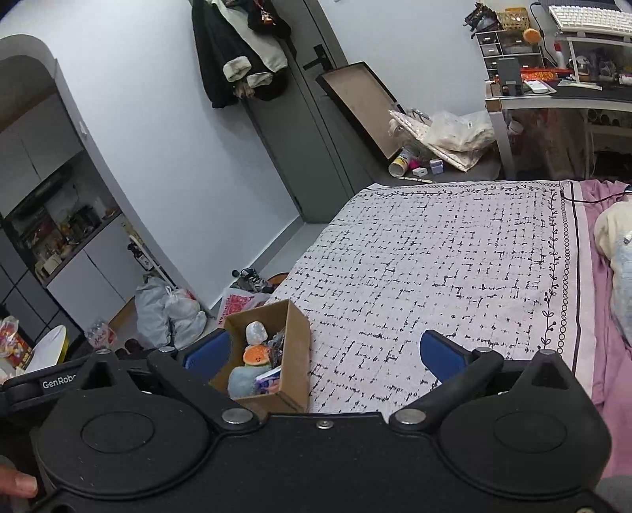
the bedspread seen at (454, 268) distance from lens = 51 cm
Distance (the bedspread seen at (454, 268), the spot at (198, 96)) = 153 cm
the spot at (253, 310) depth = 54 cm
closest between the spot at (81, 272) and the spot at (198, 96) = The spot at (198, 96)
